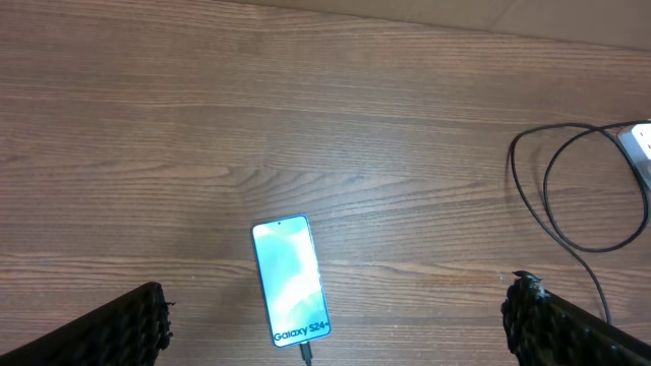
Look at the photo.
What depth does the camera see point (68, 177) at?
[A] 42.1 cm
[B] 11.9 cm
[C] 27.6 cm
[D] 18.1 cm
A
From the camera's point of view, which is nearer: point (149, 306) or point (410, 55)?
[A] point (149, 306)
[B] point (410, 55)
A
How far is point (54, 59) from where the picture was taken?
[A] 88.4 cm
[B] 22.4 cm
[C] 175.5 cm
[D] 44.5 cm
D
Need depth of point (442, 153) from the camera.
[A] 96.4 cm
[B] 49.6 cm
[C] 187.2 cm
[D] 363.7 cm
B
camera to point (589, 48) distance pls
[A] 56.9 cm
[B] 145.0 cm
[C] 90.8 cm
A
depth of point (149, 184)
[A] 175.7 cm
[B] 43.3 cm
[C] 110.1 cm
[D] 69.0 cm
B
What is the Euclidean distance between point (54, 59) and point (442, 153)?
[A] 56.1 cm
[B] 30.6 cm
A
